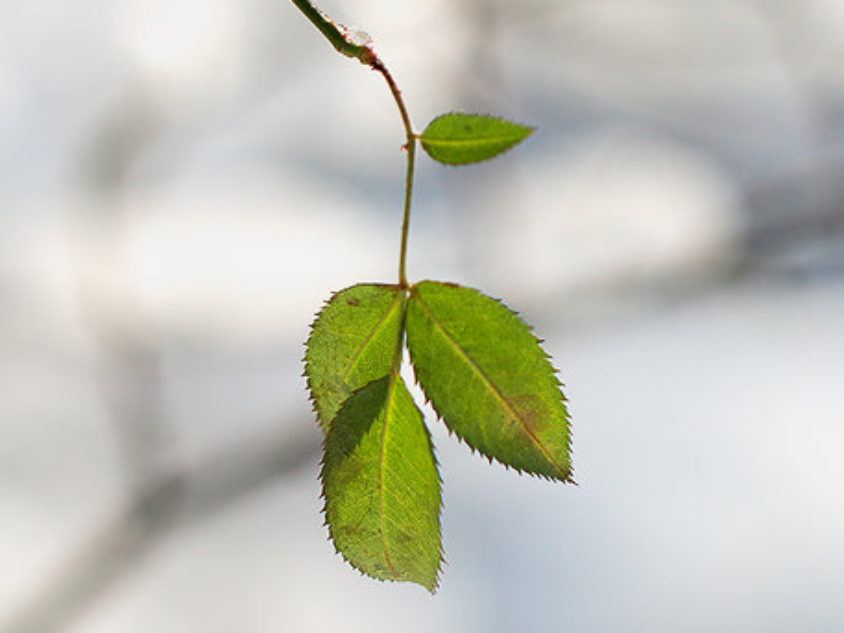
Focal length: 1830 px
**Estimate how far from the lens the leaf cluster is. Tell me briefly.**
About 21.5 cm.

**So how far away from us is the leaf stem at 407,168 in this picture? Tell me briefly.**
That's 21.7 cm.

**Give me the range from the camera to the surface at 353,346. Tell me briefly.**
21.3 cm from the camera.

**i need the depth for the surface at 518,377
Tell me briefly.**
It's roughly 21.3 cm from the lens.

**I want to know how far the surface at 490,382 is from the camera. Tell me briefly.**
Maybe 21.4 cm.

